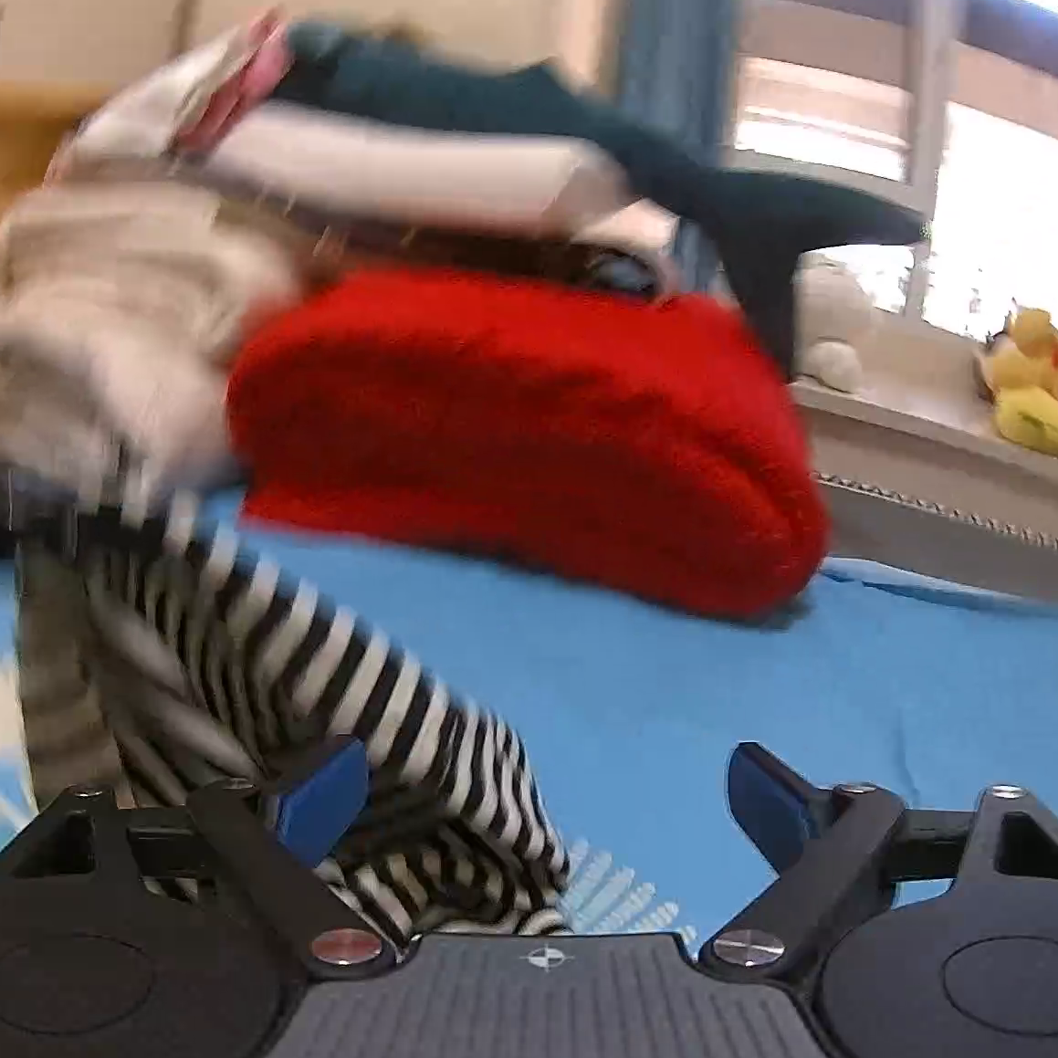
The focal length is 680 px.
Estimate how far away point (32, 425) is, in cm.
73.6
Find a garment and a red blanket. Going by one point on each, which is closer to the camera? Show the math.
Garment: pixel (116, 296), depth ≈ 65.9 cm
Red blanket: pixel (612, 440), depth ≈ 52.5 cm
Compare the depths: 52.5 < 65.9
Closer to the camera: red blanket
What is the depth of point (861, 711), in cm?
47.0
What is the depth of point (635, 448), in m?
0.523
